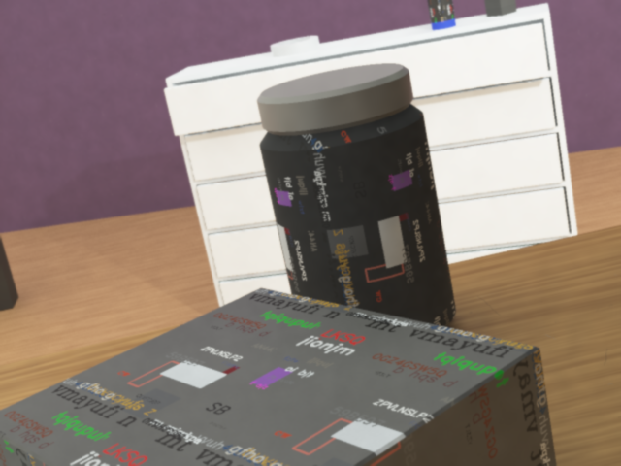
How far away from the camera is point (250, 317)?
34.8cm

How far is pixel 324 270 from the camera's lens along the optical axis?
39.1cm

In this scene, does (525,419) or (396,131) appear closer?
(525,419)

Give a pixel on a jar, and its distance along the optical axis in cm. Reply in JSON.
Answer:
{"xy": [356, 192], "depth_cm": 37.8}

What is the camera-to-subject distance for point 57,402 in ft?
1.016

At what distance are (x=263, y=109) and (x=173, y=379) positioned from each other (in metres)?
0.126

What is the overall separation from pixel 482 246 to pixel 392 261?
1819 mm

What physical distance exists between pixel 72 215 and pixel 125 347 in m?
3.340

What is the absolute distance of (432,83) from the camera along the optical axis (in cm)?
201.6

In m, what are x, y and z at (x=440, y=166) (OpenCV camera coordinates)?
(0.276, -0.142, 2.124)

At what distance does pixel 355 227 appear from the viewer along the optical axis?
1.253 ft

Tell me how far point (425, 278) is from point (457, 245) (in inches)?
70.73

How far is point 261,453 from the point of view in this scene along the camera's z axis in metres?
0.253

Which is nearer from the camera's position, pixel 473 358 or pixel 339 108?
pixel 473 358

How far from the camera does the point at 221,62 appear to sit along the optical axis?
230.1 centimetres

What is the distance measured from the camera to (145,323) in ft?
8.203

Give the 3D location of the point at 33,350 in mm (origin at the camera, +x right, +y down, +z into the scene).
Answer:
(-686, 292, 2471)

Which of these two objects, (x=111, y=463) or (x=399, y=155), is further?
(x=399, y=155)
